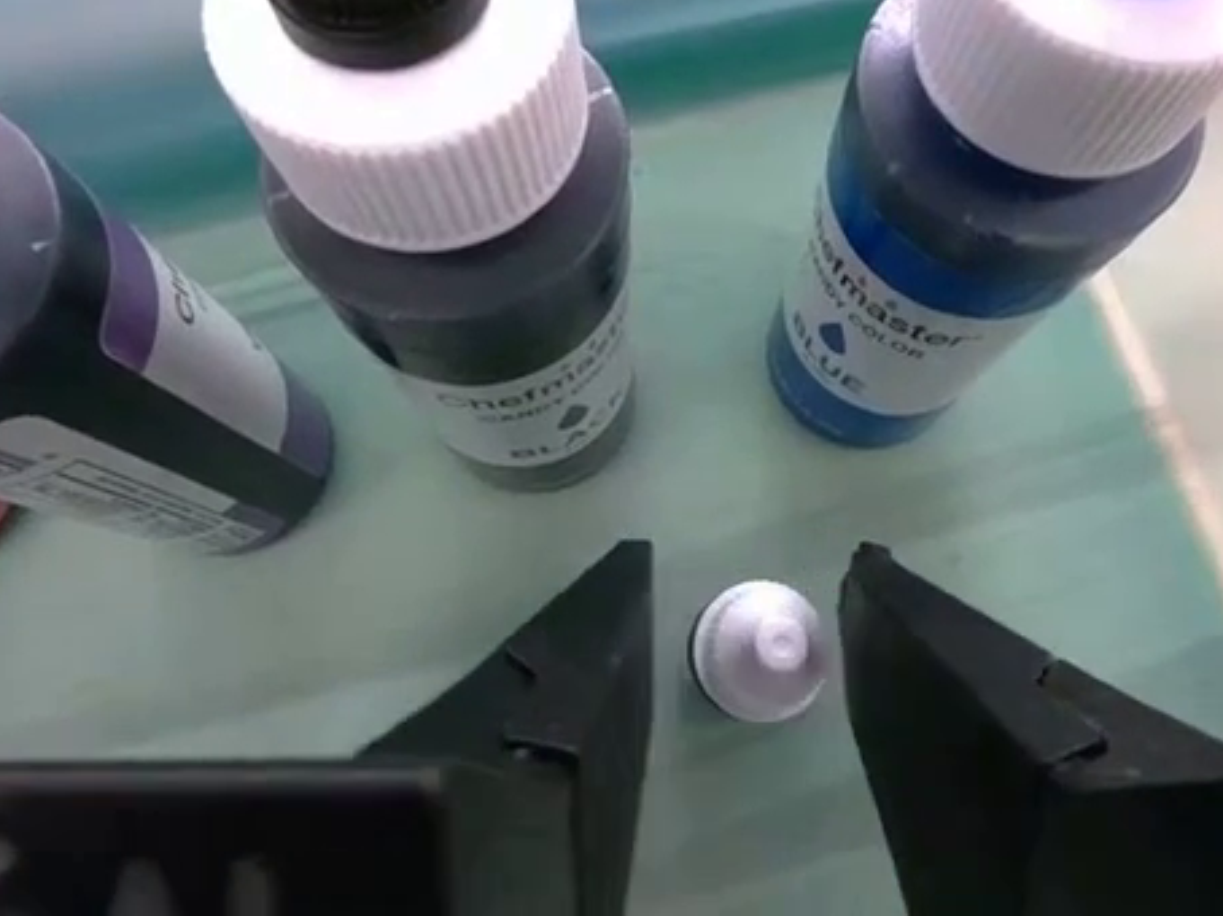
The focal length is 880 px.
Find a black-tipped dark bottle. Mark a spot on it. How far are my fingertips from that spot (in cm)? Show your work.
Where the fingertips would meet: at (763, 590), depth ≈ 11.0 cm
Black-tipped dark bottle: at (416, 84), depth ≈ 6.1 cm
Forward = object depth − fingertip depth = 6.1 − 11.0 = -4.9 cm
Right of the fingertips ≈ -2.9 cm
Down from the fingertips ≈ -4.4 cm
Total distance = √(forward² + right² + down²) = √((-4.9)² + (-2.9)² + (-4.4)²) = 7.2 cm
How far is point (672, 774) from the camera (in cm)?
13.8
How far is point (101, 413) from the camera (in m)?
0.09
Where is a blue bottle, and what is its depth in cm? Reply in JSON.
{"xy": [1049, 57], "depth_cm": 6.7}
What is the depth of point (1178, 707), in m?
0.14
